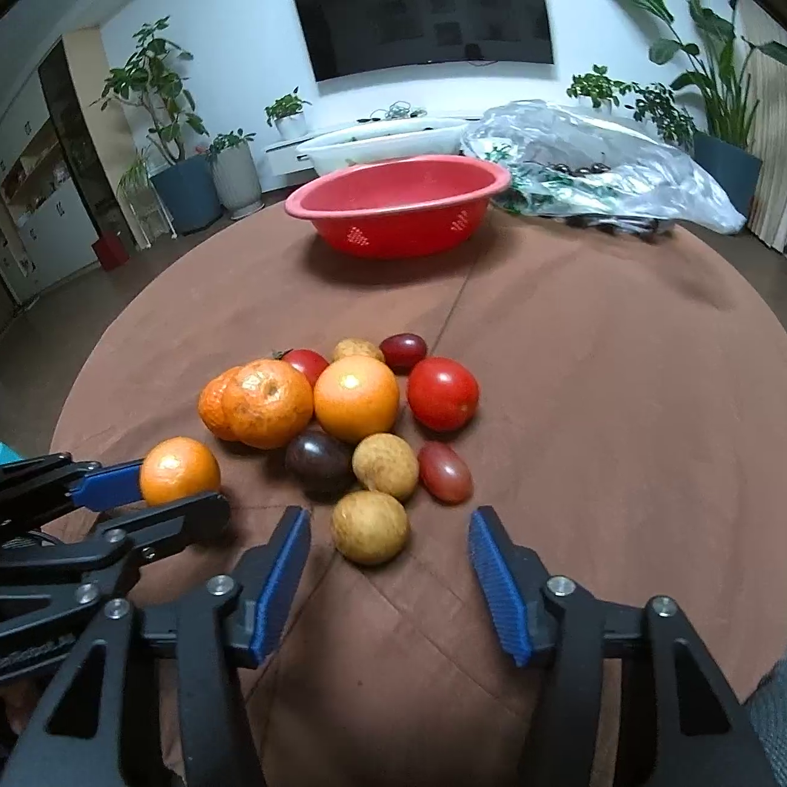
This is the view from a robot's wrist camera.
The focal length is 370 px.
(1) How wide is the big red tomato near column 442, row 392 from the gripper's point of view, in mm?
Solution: 32
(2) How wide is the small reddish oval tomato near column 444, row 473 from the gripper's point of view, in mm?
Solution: 19
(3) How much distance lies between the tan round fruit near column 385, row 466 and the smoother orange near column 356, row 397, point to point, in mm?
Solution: 31
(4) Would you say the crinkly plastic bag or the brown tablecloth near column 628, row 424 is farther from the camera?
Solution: crinkly plastic bag
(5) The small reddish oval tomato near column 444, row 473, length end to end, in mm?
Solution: 28
